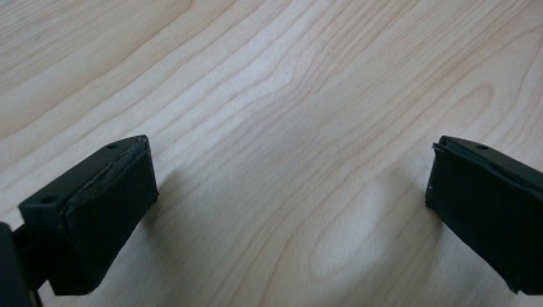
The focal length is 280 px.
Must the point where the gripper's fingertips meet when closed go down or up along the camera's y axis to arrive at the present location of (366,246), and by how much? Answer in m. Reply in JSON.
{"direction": "down", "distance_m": 0.028}

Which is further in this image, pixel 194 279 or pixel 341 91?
pixel 341 91

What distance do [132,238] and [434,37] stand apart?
0.143 metres

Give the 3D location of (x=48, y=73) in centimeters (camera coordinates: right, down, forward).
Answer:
(-9.3, -3.3, 11.4)

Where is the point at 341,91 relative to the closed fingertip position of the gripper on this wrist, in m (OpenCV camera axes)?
(0.018, -0.027, 0.000)

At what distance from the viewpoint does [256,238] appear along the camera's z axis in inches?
3.59

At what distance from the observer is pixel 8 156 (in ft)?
0.331

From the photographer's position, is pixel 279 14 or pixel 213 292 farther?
pixel 279 14

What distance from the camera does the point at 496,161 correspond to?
6.6 centimetres

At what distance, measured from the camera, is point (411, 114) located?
108 millimetres

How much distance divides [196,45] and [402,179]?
0.099 meters

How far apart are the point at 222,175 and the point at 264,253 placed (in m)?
0.030

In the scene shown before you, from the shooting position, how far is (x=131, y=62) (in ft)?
0.381

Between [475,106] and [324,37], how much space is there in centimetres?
6.7

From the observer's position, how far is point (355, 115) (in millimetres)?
108

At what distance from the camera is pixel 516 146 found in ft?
0.341

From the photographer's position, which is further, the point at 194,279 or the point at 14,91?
the point at 14,91

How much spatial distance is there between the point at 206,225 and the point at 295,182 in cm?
3.3

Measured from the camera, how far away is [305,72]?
0.377 feet

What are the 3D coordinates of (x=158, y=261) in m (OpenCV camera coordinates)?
(-0.036, 0.034, 0.088)

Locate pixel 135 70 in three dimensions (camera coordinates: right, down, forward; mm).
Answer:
(-57, -34, 114)

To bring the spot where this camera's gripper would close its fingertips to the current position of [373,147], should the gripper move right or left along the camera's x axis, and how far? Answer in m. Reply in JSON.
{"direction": "right", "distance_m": 0.028}

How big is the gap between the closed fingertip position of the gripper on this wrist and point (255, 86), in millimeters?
33

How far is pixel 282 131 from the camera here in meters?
0.105

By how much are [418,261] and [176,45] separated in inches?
4.88
